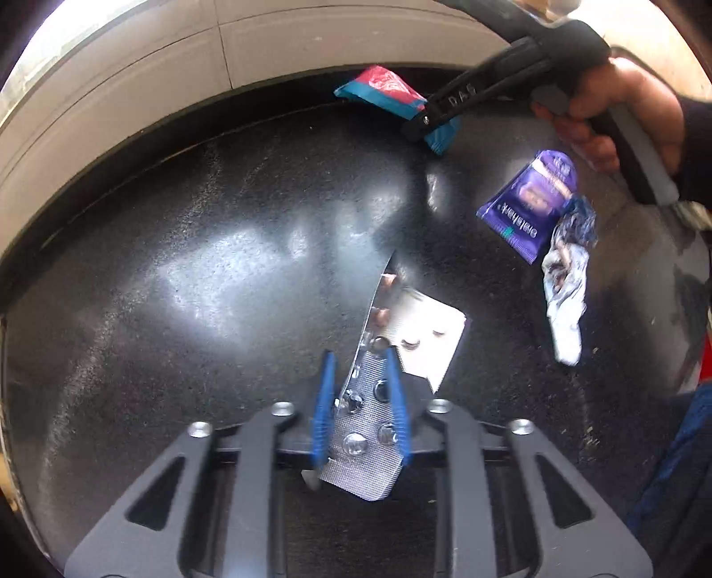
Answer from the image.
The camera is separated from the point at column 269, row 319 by 0.139 m.
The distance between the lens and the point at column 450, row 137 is 0.205 m.
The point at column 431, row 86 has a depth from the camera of 0.260 m.
